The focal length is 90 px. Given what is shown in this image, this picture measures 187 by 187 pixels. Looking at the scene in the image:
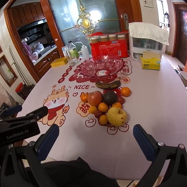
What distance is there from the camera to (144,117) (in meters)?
0.30

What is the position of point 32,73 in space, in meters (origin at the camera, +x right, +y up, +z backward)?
(-1.055, 0.364, -1.228)

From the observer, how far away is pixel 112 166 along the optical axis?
0.675ft

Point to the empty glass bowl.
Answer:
(101, 67)

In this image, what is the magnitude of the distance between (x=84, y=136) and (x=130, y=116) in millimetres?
196

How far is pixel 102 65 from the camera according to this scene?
0.59 m

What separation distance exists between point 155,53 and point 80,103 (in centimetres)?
57.7

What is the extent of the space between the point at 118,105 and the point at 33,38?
2490 mm

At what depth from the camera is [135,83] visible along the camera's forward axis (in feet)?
1.40

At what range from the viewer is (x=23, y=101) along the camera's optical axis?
130.5 cm

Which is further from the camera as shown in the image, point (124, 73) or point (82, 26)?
point (82, 26)

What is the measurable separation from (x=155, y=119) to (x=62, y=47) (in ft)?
3.26

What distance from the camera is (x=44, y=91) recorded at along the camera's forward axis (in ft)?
1.88

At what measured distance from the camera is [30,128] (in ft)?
0.27

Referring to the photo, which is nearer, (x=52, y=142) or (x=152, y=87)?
(x=52, y=142)

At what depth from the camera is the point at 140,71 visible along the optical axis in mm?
483

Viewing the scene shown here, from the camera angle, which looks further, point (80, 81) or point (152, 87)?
point (80, 81)

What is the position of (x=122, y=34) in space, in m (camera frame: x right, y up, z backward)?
(0.211, 0.452, -0.535)
